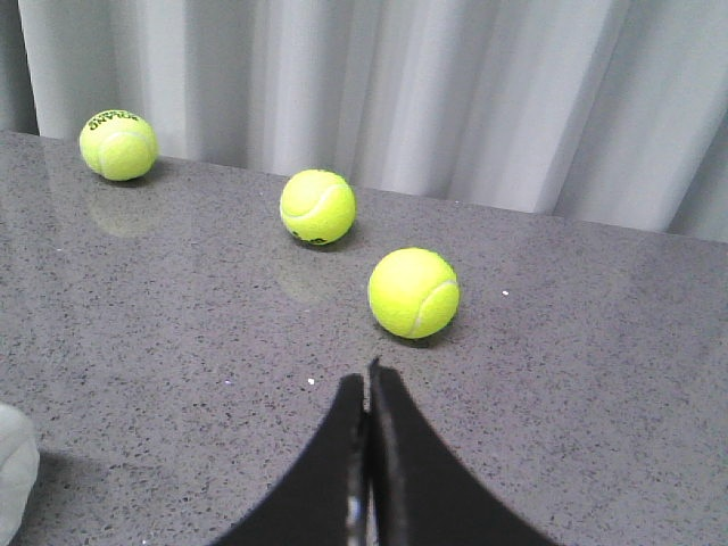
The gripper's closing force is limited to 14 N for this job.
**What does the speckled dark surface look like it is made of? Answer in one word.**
Stone

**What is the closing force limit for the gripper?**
The closing force limit is 14 N.

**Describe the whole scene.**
Three bright yellow-green tennis balls sit spread out on a speckled dark grey surface, with a pale grey ridged backdrop behind them. A dark gripper reaches in from the bottom of the view, and part of a whitish object shows at the lower left edge.

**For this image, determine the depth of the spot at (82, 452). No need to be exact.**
Maybe 12 in.

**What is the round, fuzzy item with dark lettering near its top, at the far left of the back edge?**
A tennis ball

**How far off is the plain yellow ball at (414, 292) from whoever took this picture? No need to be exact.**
Close to 15 in.

